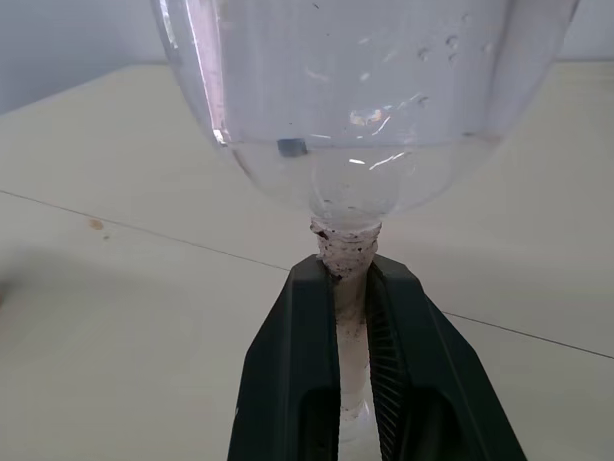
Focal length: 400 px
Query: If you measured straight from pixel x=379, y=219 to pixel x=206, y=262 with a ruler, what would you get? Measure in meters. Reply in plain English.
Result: The direct distance between pixel x=379, y=219 and pixel x=206, y=262 works out to 0.172 meters.
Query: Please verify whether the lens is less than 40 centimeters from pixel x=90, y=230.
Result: yes
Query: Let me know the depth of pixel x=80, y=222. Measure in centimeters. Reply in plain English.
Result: Seen from the camera, pixel x=80, y=222 lies at a depth of 29.0 centimeters.
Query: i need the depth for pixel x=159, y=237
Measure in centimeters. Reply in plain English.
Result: The range from the camera to pixel x=159, y=237 is 26.1 centimeters.
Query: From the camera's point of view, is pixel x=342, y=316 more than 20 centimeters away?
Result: no
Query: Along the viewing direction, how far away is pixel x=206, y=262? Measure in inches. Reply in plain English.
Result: The range from the camera to pixel x=206, y=262 is 9.1 inches.
